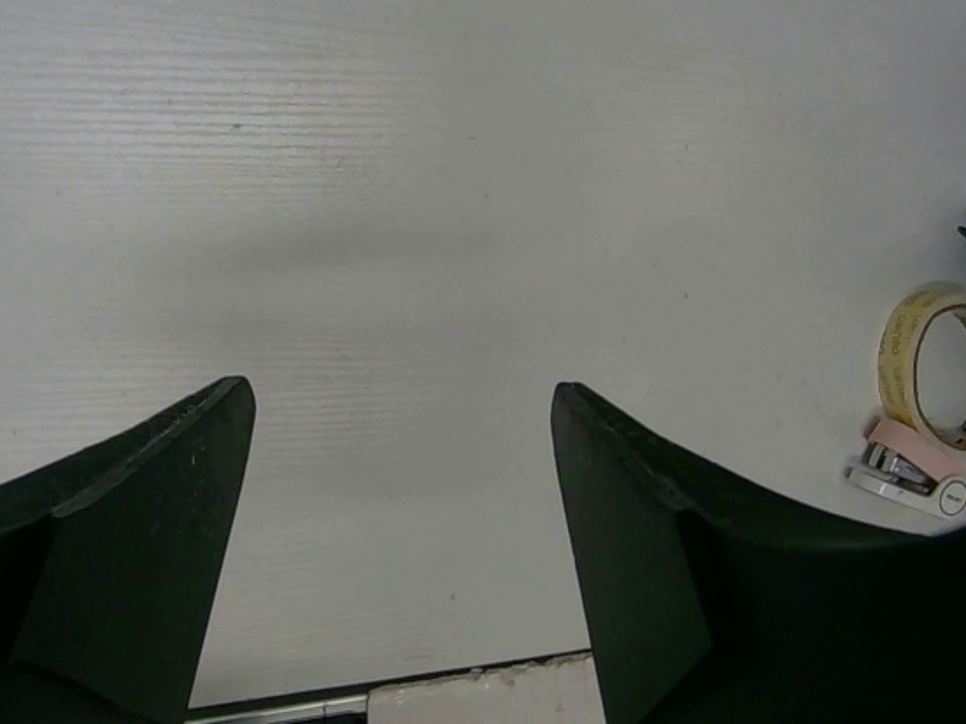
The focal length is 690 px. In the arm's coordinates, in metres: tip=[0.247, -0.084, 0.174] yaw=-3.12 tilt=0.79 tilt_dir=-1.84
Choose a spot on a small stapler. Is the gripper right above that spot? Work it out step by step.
Small stapler: at (900, 468)
Where the gripper would land: (316, 304)
Error right in the image ≈ 0.316 m
Error up in the image ≈ -0.099 m
Image right, in the arm's axes = (cos(yaw), sin(yaw)) = (cos(-3.12), sin(-3.12)) = (-1.000, -0.022)
Image up, in the arm's axes = (-sin(yaw), cos(yaw)) = (0.022, -1.000)
Move = error right × image right + error up × image up = 0.316 × (-1.000, -0.022) + (-0.099) × (0.022, -1.000) = (-0.318, 0.092) m
New position = tip + move = (0.247, -0.084) + (-0.318, 0.092) = (-0.071, 0.008) m
Distance to move = √((-0.318)² + 0.092²) = 0.331 m
Lined up (within 0.02 m)? 0.331 ≥ 0.02, so no
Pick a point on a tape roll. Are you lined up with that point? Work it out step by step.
Tape roll: at (912, 319)
Where the gripper would land: (316, 304)
Error right in the image ≈ 0.321 m
Error up in the image ≈ -0.016 m
Image right, in the arm's axes = (cos(yaw), sin(yaw)) = (cos(-3.12), sin(-3.12)) = (-1.000, -0.022)
Image up, in the arm's axes = (-sin(yaw), cos(yaw)) = (0.022, -1.000)
Move = error right × image right + error up × image up = 0.321 × (-1.000, -0.022) + (-0.016) × (0.022, -1.000) = (-0.321, 0.009) m
New position = tip + move = (0.247, -0.084) + (-0.321, 0.009) = (-0.074, -0.075) m
Distance to move = √((-0.321)² + 0.009²) = 0.321 m
Lined up (within 0.02 m)? 0.321 ≥ 0.02, so no
